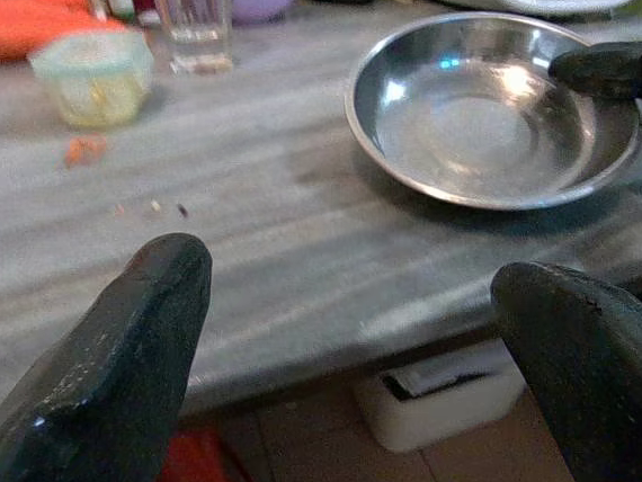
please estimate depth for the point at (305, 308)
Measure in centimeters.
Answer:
17.9 centimetres
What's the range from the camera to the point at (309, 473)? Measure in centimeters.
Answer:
82.8 centimetres
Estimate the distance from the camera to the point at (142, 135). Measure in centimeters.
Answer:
29.6 centimetres
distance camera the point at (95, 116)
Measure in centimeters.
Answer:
30.9 centimetres
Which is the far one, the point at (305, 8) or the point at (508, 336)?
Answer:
The point at (305, 8)
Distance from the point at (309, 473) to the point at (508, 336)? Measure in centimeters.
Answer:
83.6 centimetres
